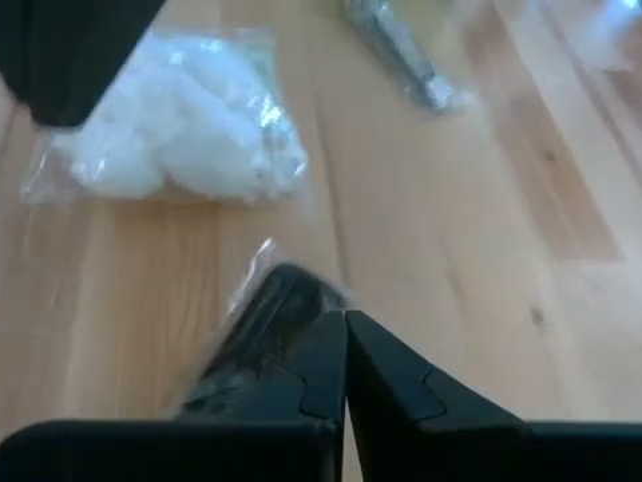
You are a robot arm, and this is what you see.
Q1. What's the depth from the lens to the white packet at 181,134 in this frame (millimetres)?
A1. 138

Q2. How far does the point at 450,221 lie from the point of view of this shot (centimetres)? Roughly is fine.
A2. 18

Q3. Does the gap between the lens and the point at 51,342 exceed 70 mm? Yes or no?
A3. Yes.

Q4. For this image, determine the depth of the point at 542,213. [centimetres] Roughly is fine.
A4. 20

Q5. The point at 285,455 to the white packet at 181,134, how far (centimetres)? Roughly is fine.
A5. 12

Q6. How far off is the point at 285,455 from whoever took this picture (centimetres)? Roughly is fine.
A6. 3

